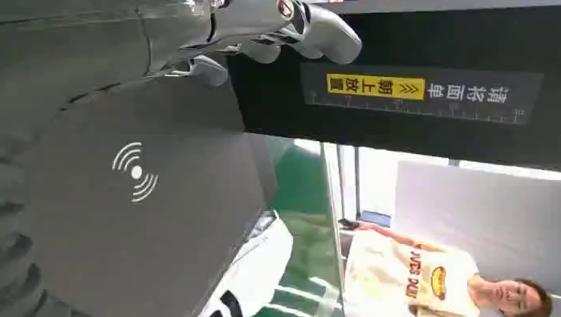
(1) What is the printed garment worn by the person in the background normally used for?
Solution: Clothing the upper body
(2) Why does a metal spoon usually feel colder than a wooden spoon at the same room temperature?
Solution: Metal conducts heat away from the skin more quickly than wood does.
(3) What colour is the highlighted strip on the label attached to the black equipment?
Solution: Yellow
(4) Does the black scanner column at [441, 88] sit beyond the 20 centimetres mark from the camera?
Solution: yes
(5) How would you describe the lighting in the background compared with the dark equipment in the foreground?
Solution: The background is brightly lit, whereas the equipment in the foreground is considerably darker.
